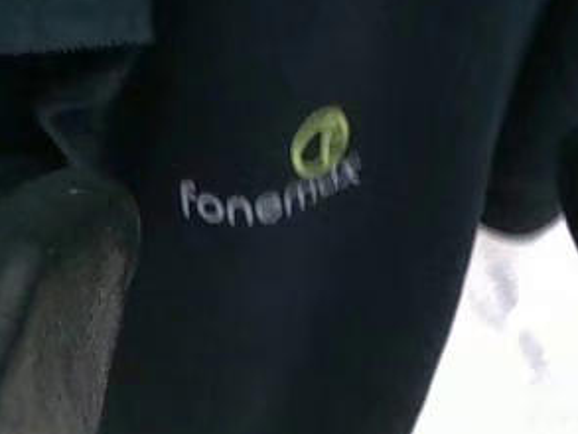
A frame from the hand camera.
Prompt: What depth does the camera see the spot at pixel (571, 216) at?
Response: around 10.3 cm

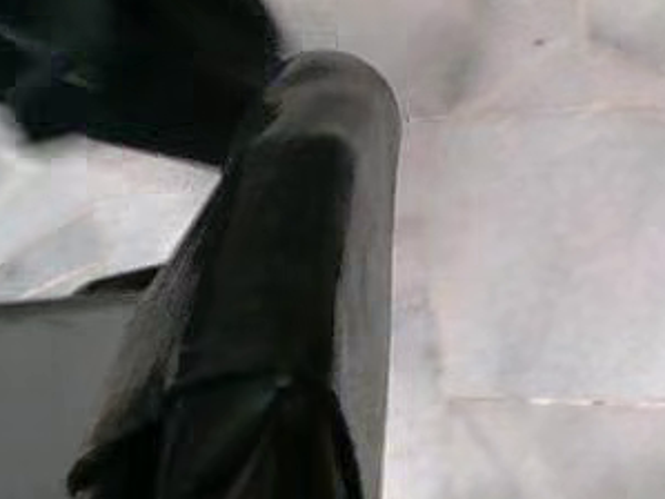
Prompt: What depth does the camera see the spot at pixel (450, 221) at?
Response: around 76.2 cm

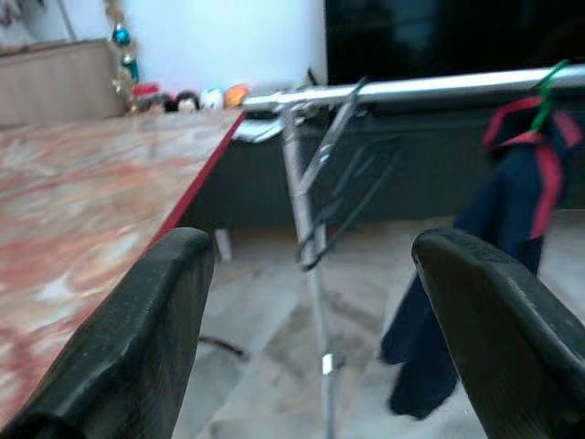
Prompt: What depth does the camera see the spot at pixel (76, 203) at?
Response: around 47.2 cm

